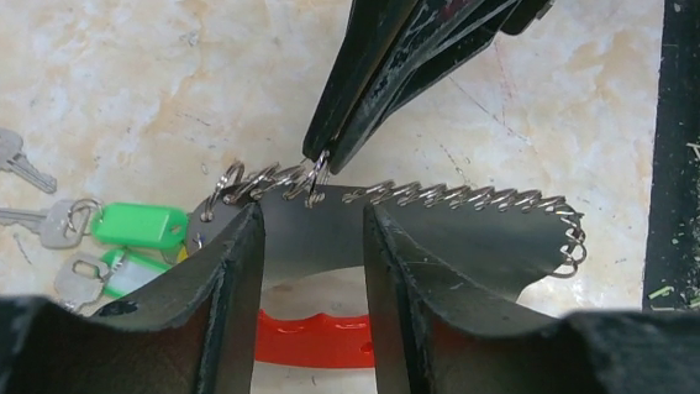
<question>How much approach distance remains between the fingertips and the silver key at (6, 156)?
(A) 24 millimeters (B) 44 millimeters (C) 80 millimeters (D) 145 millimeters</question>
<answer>(C) 80 millimeters</answer>
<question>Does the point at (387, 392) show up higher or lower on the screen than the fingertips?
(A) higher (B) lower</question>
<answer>(B) lower</answer>
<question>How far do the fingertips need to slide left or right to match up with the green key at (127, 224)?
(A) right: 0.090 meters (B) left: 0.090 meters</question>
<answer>(B) left: 0.090 meters</answer>
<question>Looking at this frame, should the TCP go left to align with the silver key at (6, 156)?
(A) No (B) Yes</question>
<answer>(B) Yes</answer>
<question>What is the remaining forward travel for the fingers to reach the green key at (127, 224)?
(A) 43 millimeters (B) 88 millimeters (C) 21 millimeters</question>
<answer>(A) 43 millimeters</answer>
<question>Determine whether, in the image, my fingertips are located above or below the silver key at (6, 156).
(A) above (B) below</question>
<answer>(B) below</answer>
